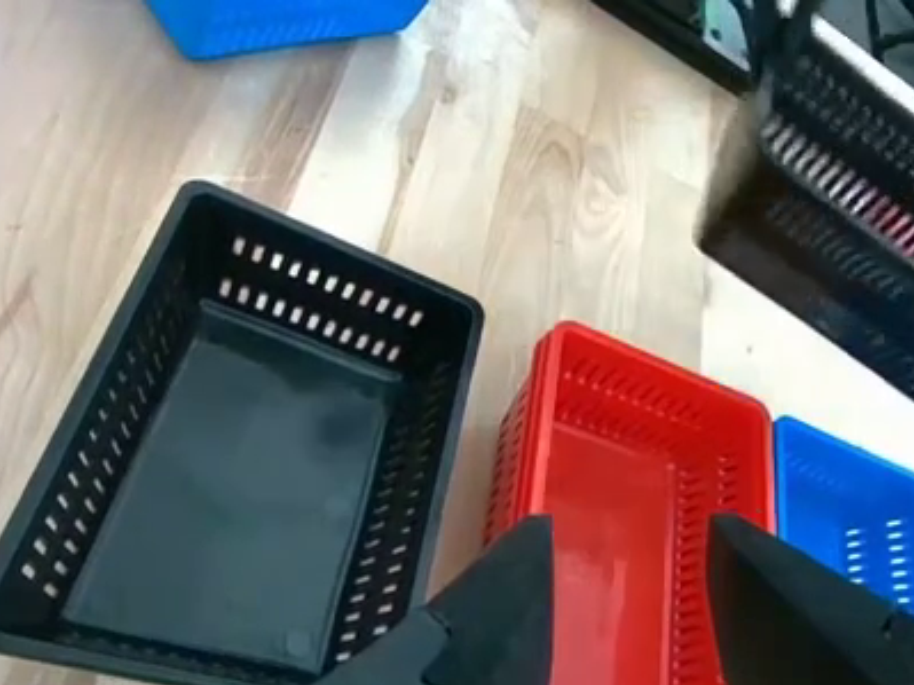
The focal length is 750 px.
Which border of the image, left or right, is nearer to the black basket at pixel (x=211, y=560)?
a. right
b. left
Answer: b
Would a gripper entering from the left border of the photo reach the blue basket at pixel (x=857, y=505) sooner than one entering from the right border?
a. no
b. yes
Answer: a
